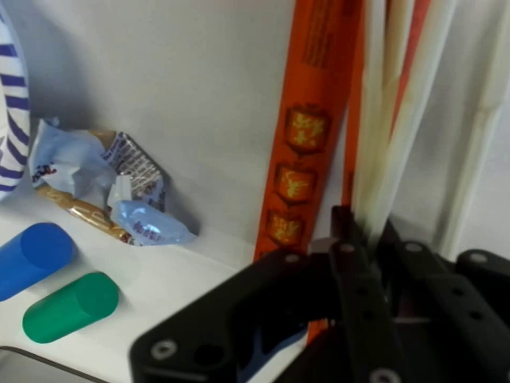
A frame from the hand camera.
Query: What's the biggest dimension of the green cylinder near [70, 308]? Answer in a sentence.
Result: That's around 0.065 m.
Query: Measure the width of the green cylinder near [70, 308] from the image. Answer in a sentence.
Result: It measures about 0.027 m.
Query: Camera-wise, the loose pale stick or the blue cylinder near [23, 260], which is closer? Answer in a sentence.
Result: The closer one is the loose pale stick.
